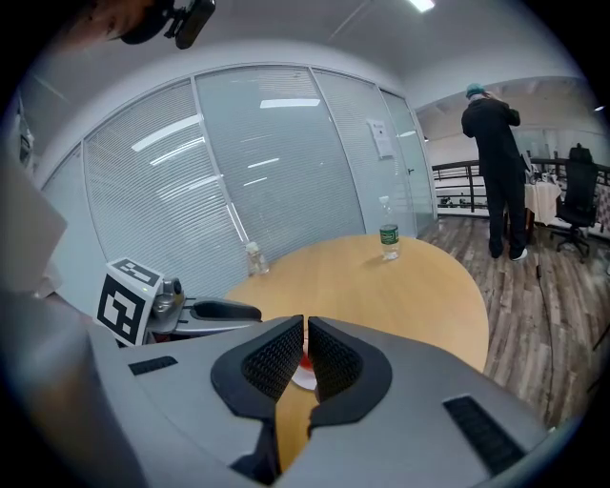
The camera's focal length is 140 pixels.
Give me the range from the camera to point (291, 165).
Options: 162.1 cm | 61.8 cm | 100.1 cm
100.1 cm
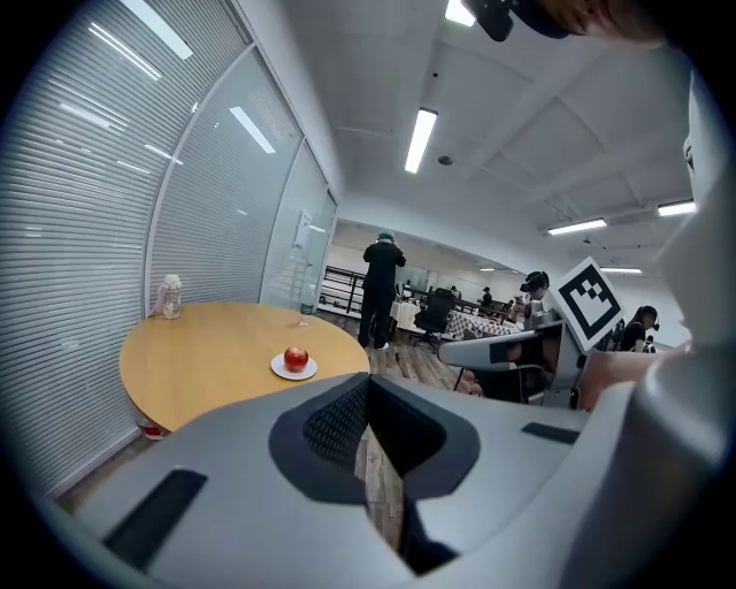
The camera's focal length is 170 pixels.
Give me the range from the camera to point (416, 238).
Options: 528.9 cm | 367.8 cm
367.8 cm
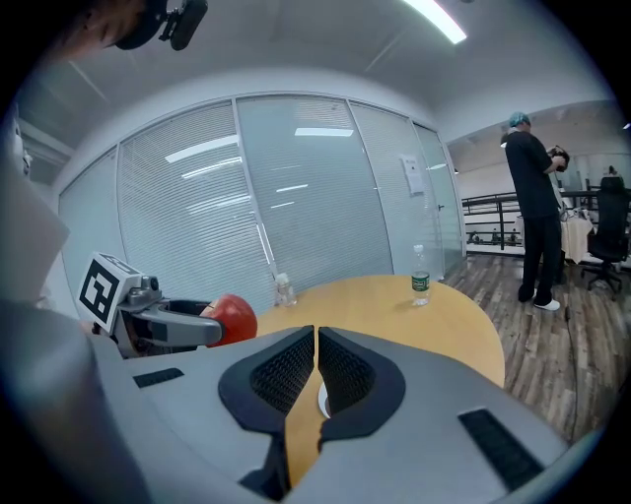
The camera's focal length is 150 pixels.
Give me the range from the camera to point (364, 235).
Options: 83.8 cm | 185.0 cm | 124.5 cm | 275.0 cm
124.5 cm
